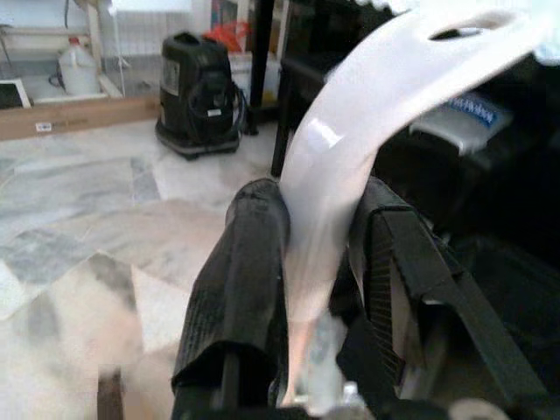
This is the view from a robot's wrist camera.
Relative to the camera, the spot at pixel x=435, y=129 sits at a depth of 795 millimeters.
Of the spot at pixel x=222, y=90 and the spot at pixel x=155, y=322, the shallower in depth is the spot at pixel x=155, y=322.
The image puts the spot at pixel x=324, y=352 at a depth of 839 millimeters.
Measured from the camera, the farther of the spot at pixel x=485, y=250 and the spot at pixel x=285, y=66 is the spot at pixel x=285, y=66.
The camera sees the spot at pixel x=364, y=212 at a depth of 81 millimeters.
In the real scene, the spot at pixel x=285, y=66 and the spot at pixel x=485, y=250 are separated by 794 millimeters, point to point.
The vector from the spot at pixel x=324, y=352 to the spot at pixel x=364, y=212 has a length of 841 millimeters.
